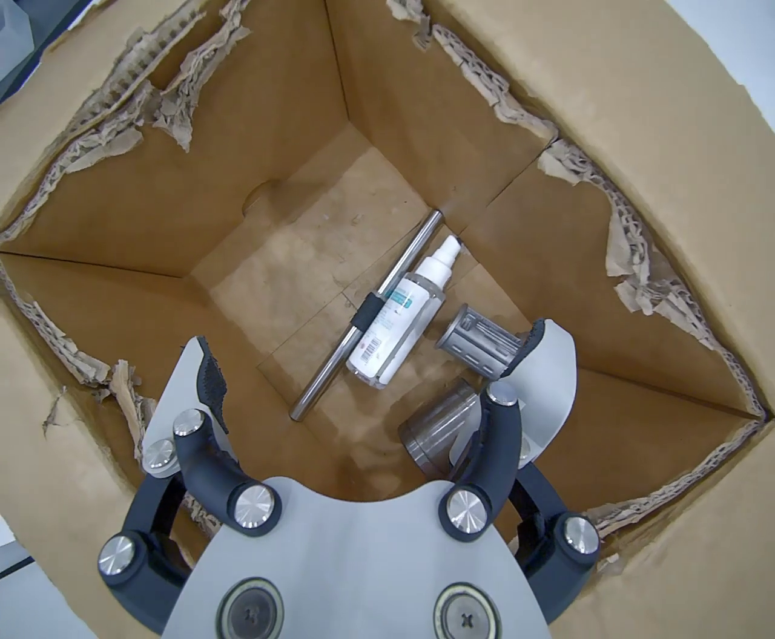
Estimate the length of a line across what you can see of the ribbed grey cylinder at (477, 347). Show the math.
Real size ≈ 3.8 cm
Edges: (467, 364), (493, 323)
Size in pixels = √((493 − 467)² + (364 − 323)²) = 49 px
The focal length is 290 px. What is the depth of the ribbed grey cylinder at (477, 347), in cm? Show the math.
Depth = focal length × real size ÷ size in pixels = 290 × 3.8 ÷ 49 = 22.5 cm
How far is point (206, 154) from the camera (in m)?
0.185
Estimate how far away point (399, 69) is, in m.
0.148
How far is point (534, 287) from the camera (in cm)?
20.1
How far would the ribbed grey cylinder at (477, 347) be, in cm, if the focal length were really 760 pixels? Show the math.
Depth = focal length × real size ÷ size in pixels = 760 × 3.8 ÷ 49 = 58.9 cm
